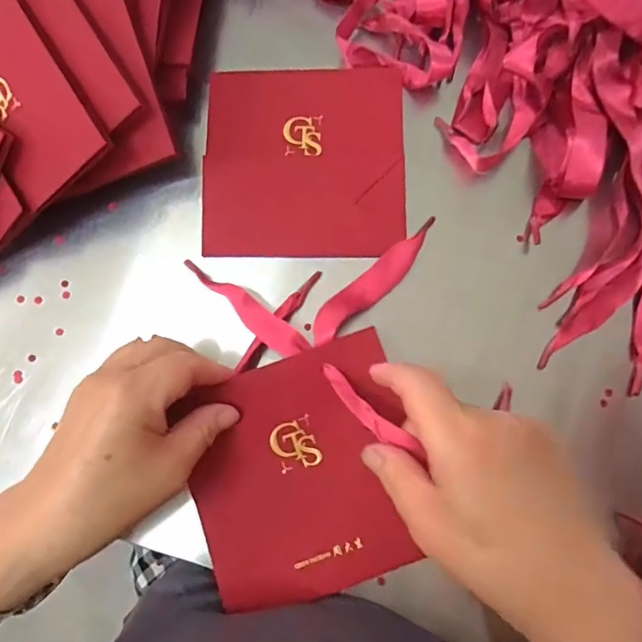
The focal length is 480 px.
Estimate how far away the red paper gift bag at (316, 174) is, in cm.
33.4
